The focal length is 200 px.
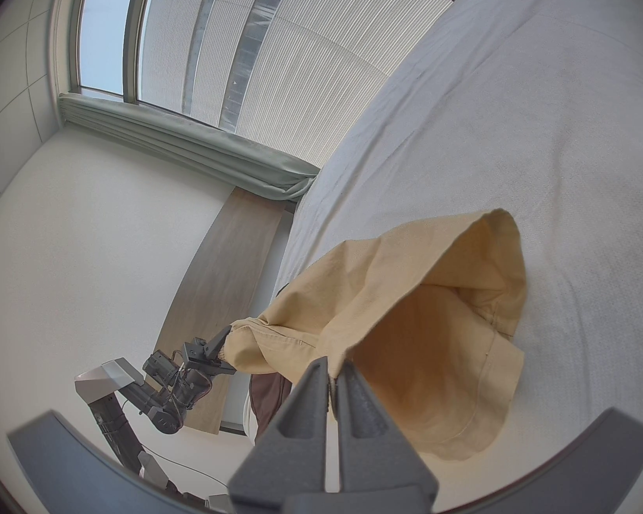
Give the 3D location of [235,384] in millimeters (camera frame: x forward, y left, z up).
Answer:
(839, 417, -606)

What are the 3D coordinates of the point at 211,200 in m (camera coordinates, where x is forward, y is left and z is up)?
(1.273, 0.757, 0.382)

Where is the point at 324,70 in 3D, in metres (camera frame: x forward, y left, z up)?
(0.787, -0.005, 0.931)

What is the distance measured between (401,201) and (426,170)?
6.6 centimetres

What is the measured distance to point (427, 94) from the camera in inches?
13.68

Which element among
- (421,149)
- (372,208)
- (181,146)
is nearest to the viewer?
(421,149)

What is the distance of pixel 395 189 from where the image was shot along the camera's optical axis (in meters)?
0.35

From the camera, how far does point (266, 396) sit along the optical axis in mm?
518

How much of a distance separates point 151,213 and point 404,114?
1437 millimetres

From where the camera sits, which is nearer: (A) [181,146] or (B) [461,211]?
(B) [461,211]

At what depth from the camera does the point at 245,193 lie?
136.2 cm

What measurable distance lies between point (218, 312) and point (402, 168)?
1023 mm

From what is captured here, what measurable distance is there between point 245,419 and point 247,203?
124.9 centimetres

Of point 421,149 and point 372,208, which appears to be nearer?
point 421,149

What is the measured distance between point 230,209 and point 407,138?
1191mm

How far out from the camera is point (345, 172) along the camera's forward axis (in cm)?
70.4

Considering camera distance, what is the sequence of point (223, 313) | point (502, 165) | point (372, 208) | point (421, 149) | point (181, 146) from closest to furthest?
point (502, 165) → point (421, 149) → point (372, 208) → point (223, 313) → point (181, 146)

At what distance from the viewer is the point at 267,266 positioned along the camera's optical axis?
1217 millimetres

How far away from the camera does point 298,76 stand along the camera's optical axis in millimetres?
832

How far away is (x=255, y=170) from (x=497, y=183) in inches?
52.67

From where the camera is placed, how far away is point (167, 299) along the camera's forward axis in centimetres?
90.1

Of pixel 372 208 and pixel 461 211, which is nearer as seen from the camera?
pixel 461 211

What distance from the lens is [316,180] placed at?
1242mm
